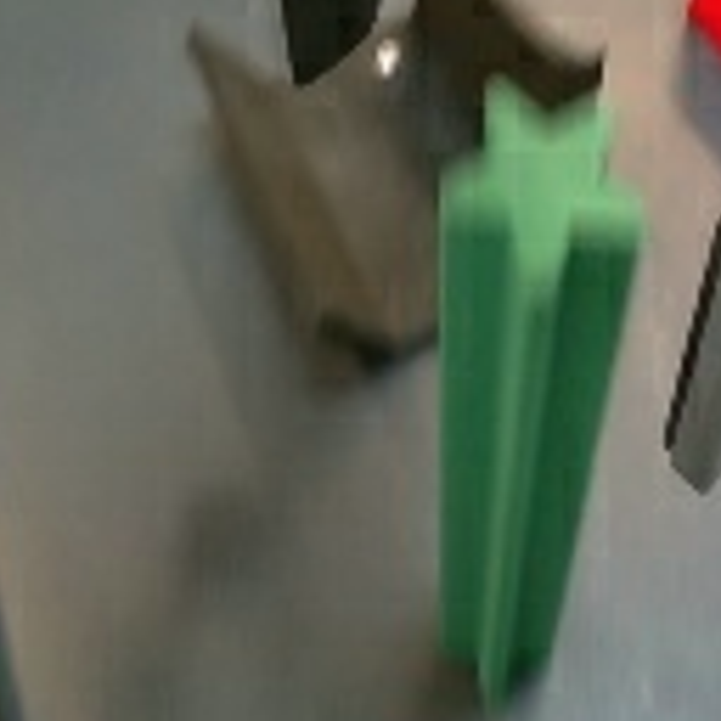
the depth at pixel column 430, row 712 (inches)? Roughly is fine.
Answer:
10in
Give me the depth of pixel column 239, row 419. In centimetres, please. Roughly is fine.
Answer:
31cm
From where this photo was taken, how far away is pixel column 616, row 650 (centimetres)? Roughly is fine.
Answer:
26cm
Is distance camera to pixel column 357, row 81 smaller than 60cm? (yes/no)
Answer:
yes
